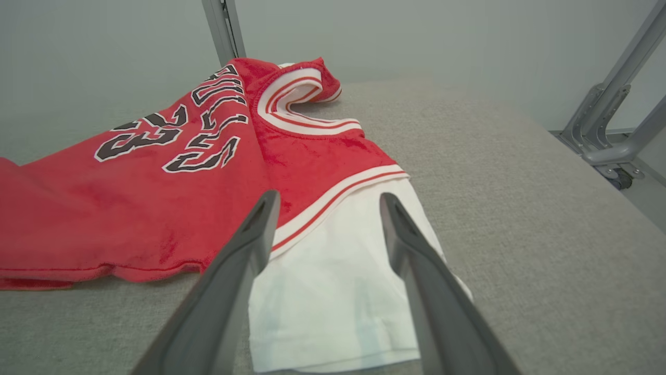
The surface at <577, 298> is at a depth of 5.9 inches.
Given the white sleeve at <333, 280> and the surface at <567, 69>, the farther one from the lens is the surface at <567, 69>.
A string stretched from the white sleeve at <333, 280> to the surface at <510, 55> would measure 29.6 inches.
